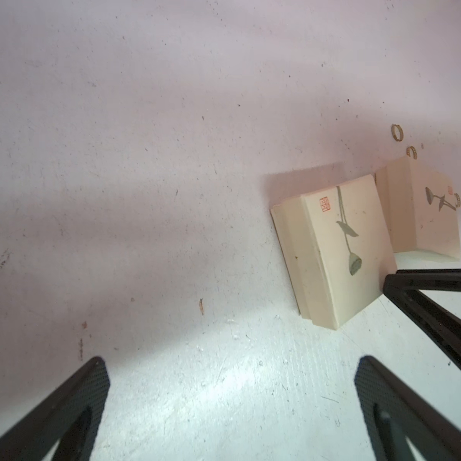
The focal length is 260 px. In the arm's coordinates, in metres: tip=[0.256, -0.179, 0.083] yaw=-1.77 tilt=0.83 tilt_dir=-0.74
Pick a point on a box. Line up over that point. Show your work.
Box: pixel (330, 224)
Going straight down, the gripper lands at: (172, 339)
Offset right in the image ≈ 0.094 m
Offset up in the image ≈ 0.068 m
Image right, in the arm's axes = (cos(yaw), sin(yaw)) = (cos(-1.77), sin(-1.77)) = (-0.198, -0.980)
Image up, in the arm's axes = (-sin(yaw), cos(yaw)) = (0.980, -0.198)
Move = offset right · image right + offset up · image up = 0.094 · (-0.198, -0.980) + 0.068 · (0.980, -0.198) = (0.048, -0.106) m
New position = tip + move = (0.256, -0.179) + (0.048, -0.106) = (0.304, -0.285) m
Length of the move = √(0.048² + (-0.106)²) = 0.116 m
Lined up to begin with (within 0.02 m)? 0.116 ≥ 0.02, so no
